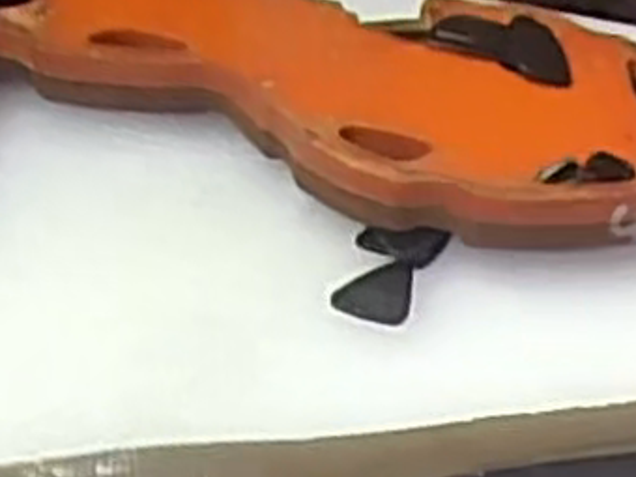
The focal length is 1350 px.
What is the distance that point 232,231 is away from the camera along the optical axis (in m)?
0.442

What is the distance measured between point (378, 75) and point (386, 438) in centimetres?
13.7

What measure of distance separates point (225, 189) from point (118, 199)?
3.5 centimetres

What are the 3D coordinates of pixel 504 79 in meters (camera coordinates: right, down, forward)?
(0.063, -0.054, 0.453)

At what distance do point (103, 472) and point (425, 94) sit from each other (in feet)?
0.547

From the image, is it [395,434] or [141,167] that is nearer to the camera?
[395,434]

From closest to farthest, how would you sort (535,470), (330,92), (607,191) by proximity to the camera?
(535,470) → (607,191) → (330,92)

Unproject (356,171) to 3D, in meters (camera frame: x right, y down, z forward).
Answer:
(0.012, -0.021, 0.418)

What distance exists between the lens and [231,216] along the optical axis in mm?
447

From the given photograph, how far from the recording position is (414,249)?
42.2 cm

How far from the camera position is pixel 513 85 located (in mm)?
450

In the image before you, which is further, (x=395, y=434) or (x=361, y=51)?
(x=361, y=51)

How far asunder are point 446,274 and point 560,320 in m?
0.039

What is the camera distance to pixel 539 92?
17.65 inches

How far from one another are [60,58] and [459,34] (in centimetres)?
13.7

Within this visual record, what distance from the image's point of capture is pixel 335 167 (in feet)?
1.382

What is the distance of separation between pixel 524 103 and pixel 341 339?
10.4cm

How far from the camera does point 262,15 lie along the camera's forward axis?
0.482 metres

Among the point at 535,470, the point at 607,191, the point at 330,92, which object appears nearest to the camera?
the point at 535,470

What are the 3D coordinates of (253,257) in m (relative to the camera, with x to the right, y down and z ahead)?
(-0.020, 0.006, 0.433)

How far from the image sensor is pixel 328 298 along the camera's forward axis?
1.356 ft

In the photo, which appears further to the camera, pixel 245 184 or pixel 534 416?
pixel 245 184

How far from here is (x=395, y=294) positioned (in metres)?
0.413
